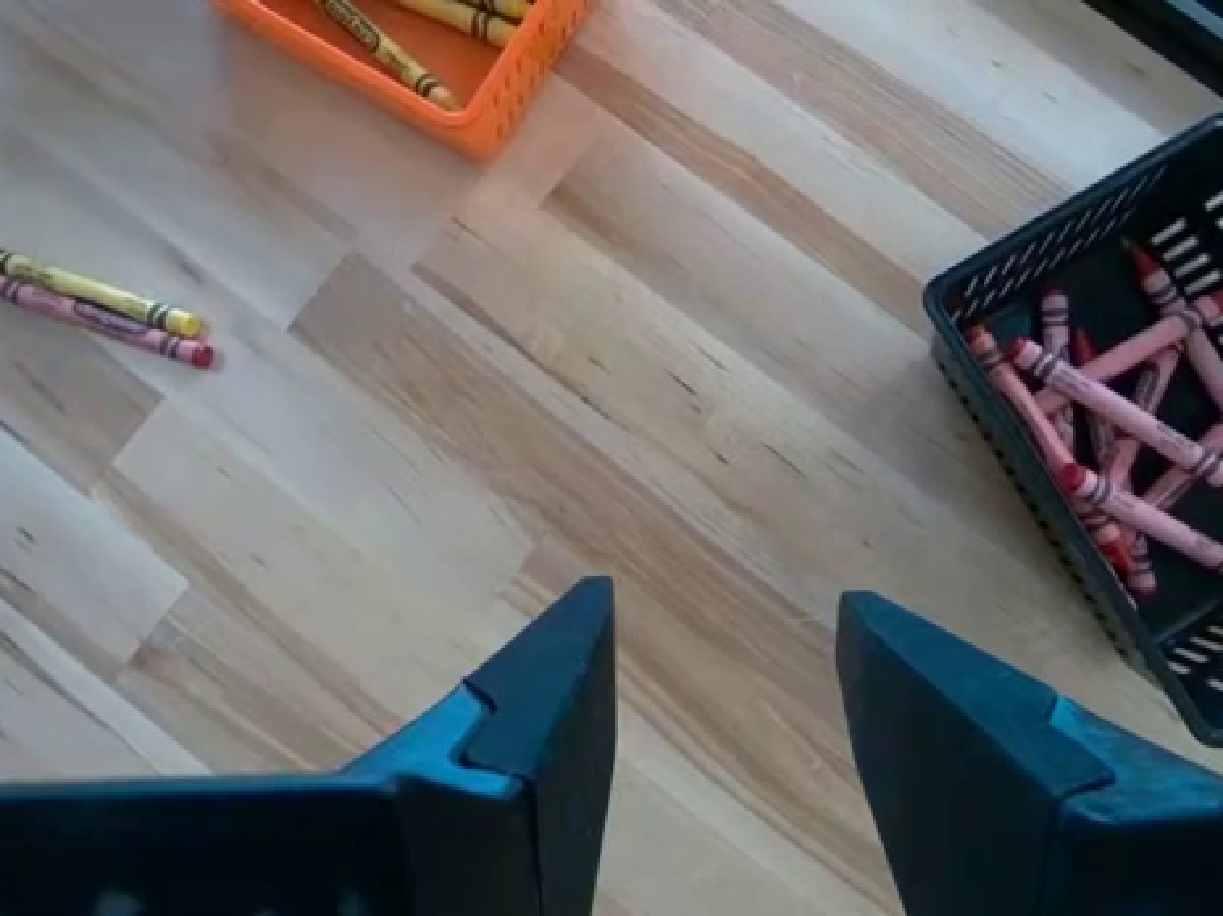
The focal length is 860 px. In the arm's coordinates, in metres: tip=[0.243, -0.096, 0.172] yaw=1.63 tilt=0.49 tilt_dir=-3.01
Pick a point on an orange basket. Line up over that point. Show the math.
Orange basket: at (422, 40)
Going straight down, the gripper lands at: (720, 597)
Error right in the image: about -0.107 m
Error up in the image: about 0.202 m
Image right, in the arm's axes = (cos(yaw), sin(yaw)) = (cos(1.63), sin(1.63)) = (-0.059, 0.998)
Image up, in the arm's axes = (-sin(yaw), cos(yaw)) = (-0.998, -0.059)
Move = error right * image right + error up * image up = -0.107 * (-0.059, 0.998) + 0.202 * (-0.998, -0.059) = (-0.195, -0.119) m
Goal = tip + move = (0.243, -0.096) + (-0.195, -0.119) = (0.048, -0.215) m
Distance to move = sqrt((-0.195)^2 + (-0.119)^2) = 0.228 m
Lined up already (within 0.02 m)? 0.228 >= 0.02, so no
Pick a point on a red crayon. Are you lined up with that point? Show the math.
Red crayon: at (106, 325)
Going straight down, the gripper lands at: (720, 597)
Error right in the image: about -0.216 m
Error up in the image: about 0.095 m
Image right, in the arm's axes = (cos(yaw), sin(yaw)) = (cos(1.63), sin(1.63)) = (-0.059, 0.998)
Image up, in the arm's axes = (-sin(yaw), cos(yaw)) = (-0.998, -0.059)
Move = error right * image right + error up * image up = -0.216 * (-0.059, 0.998) + 0.095 * (-0.998, -0.059) = (-0.082, -0.221) m
Goal = tip + move = (0.243, -0.096) + (-0.082, -0.221) = (0.161, -0.317) m
Distance to move = sqrt((-0.082)^2 + (-0.221)^2) = 0.236 m
Lined up (within 0.02 m)? 0.236 >= 0.02, so no
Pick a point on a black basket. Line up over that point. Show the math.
Black basket: at (1203, 432)
Going straight down, the gripper lands at: (720, 597)
Error right in the image: about 0.167 m
Error up in the image: about 0.055 m
Image right, in the arm's axes = (cos(yaw), sin(yaw)) = (cos(1.63), sin(1.63)) = (-0.059, 0.998)
Image up, in the arm's axes = (-sin(yaw), cos(yaw)) = (-0.998, -0.059)
Move = error right * image right + error up * image up = 0.167 * (-0.059, 0.998) + 0.055 * (-0.998, -0.059) = (-0.065, 0.163) m
Goal = tip + move = (0.243, -0.096) + (-0.065, 0.163) = (0.178, 0.067) m
Distance to move = sqrt((-0.065)^2 + 0.163^2) = 0.175 m
Lined up already (within 0.02 m)? 0.175 >= 0.02, so no
